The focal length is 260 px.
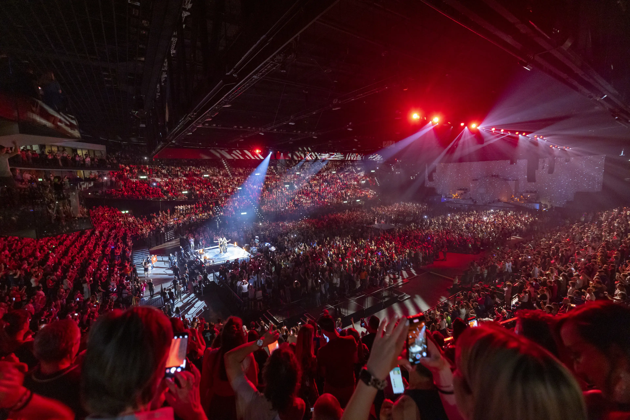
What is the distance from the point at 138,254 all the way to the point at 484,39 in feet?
58.5

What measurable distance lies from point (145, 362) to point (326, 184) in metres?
30.5

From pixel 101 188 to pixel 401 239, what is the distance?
65.1 ft

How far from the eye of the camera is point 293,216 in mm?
23578

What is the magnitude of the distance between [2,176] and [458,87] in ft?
42.4

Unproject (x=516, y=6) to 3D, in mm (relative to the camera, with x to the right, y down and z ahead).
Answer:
(1912, -1936, 2506)

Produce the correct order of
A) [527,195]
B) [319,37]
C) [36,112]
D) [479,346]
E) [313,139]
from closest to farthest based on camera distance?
[479,346] → [319,37] → [36,112] → [313,139] → [527,195]

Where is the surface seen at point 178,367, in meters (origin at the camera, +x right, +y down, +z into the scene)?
(-0.63, 0.74, 1.23)

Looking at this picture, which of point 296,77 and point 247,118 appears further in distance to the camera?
point 247,118

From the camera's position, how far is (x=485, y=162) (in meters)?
24.2

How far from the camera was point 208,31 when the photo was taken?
14.5 feet

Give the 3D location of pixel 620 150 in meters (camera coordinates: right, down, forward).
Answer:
(18.12, -3.55, 15.65)

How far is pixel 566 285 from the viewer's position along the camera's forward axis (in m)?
6.97

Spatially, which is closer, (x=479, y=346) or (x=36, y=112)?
(x=479, y=346)

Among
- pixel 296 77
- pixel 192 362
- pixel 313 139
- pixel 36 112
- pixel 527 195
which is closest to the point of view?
pixel 192 362

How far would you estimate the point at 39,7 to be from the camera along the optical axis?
3770mm

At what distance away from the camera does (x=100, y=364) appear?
941 millimetres

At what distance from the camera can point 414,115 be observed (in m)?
7.21

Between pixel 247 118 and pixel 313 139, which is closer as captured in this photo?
pixel 247 118

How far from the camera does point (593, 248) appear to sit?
972 cm

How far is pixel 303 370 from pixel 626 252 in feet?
38.3

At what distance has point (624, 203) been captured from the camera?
653 inches

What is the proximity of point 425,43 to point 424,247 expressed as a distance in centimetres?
1144
